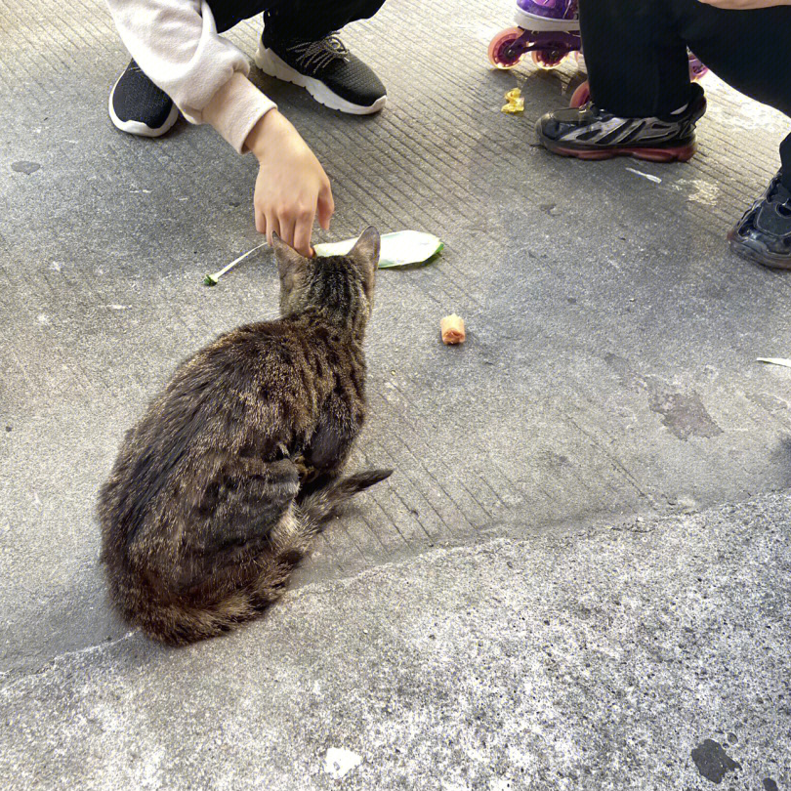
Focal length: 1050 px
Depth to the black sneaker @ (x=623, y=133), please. 141.3 centimetres
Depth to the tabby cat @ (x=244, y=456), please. 91.5 centimetres
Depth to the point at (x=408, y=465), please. 105.2 centimetres
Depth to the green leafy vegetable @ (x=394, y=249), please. 127.8 centimetres
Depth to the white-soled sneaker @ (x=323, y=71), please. 151.9 centimetres
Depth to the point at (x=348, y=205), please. 135.3 centimetres
